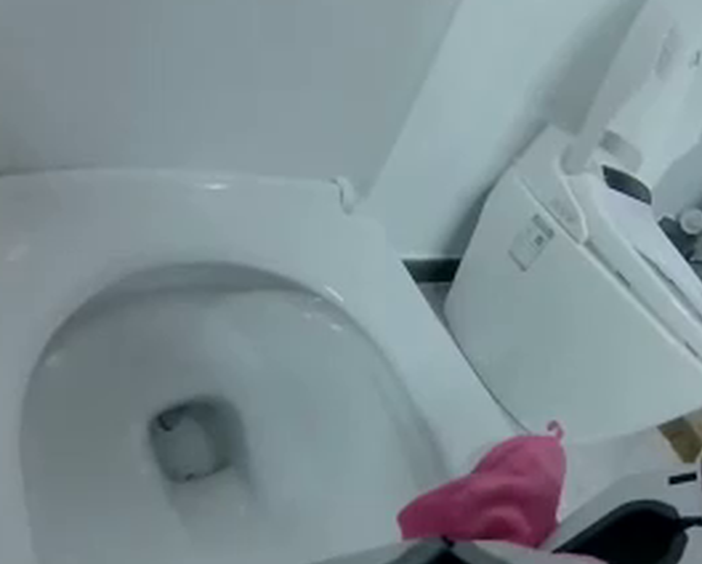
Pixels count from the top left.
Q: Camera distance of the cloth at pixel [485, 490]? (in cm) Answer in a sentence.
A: From the viewpoint of this photo, the cloth at pixel [485, 490] is 19.7 cm away.
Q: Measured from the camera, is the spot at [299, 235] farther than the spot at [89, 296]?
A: yes
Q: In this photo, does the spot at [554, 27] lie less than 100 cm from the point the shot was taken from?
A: yes
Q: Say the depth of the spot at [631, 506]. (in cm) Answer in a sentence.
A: The depth of the spot at [631, 506] is 15.6 cm.
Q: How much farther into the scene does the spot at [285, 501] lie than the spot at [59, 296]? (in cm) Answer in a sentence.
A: From the viewpoint, the spot at [285, 501] is farther than the spot at [59, 296] by approximately 14.1 cm.
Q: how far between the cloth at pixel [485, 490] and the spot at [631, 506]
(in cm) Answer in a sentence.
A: The Euclidean distance from the cloth at pixel [485, 490] to the spot at [631, 506] measures 8.2 cm.
